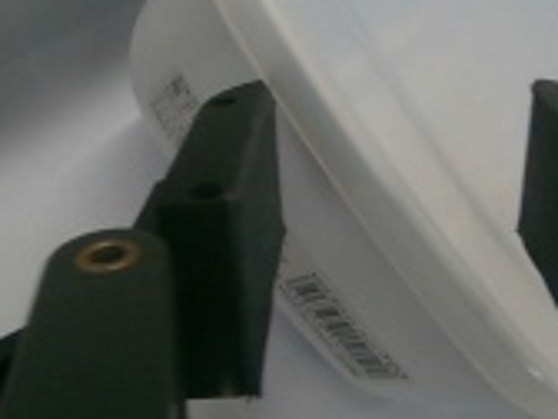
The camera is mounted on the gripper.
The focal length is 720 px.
The camera sees the side wall near (343,317) at a depth of 5.1 inches.
The camera sees pixel (533,397) at a depth of 4.1 inches.
The camera sees pixel (473,64) at a depth of 4.7 inches.
The camera sees pixel (416,187) at a depth of 4.0 inches.
The camera sees pixel (499,181) at a depth of 4.4 inches.
